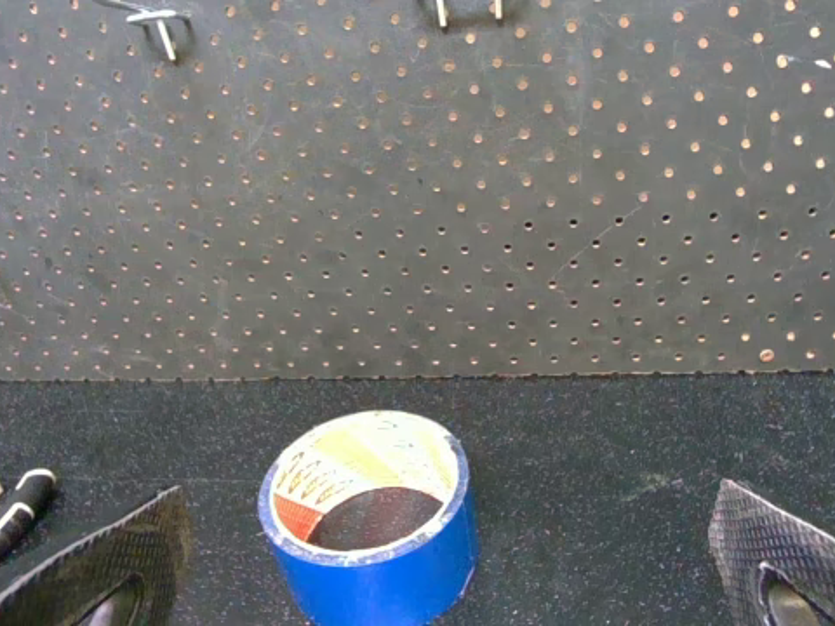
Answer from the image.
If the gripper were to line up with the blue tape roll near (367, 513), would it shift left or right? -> Left for the blue tape roll near (367, 513).
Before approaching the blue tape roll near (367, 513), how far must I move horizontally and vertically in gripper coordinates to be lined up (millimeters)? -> The gripper should go 45 millimeters left and 153 millimeters down.
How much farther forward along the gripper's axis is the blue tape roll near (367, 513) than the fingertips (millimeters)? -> 135 millimeters forward.
